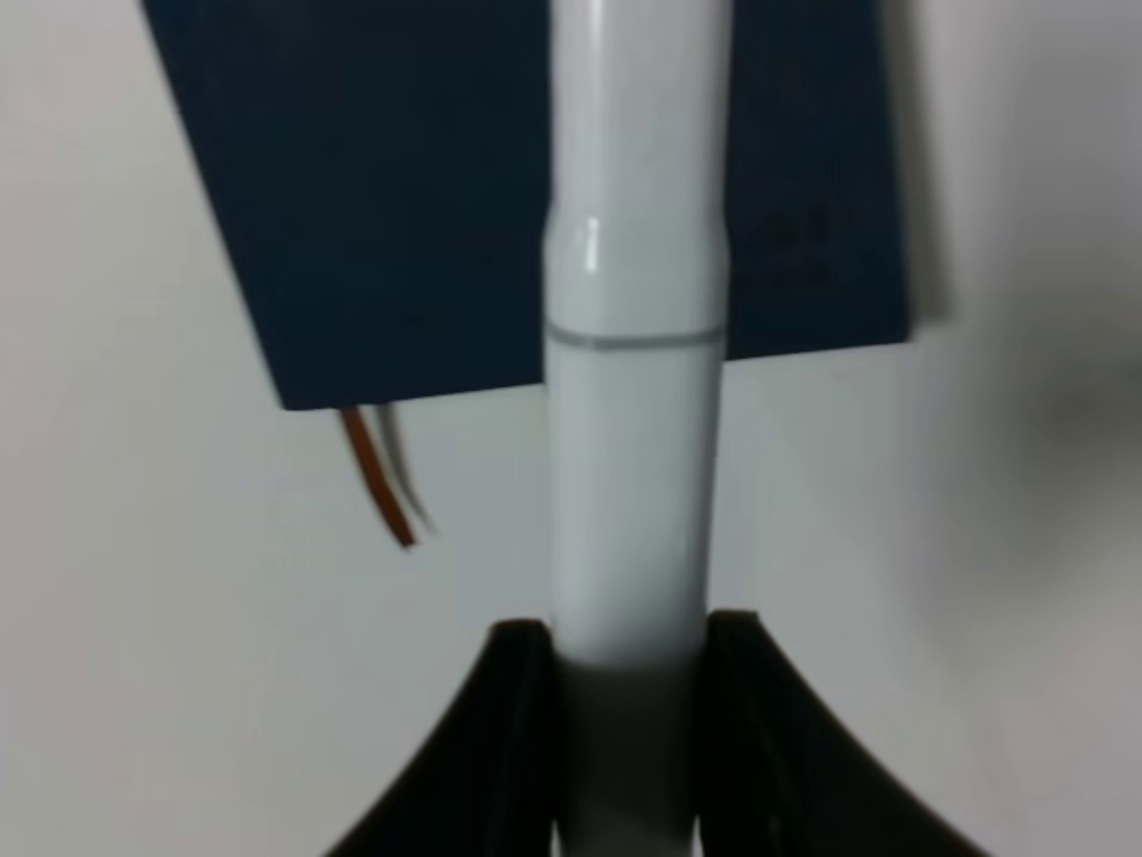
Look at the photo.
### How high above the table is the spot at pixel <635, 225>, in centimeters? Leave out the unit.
16.4

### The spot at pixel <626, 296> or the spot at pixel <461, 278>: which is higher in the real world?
spot at pixel <626, 296>

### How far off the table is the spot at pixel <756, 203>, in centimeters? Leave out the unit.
1.7

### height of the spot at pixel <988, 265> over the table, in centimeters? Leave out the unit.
0.0

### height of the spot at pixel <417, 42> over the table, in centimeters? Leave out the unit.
1.5

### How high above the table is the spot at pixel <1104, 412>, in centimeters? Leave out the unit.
0.0

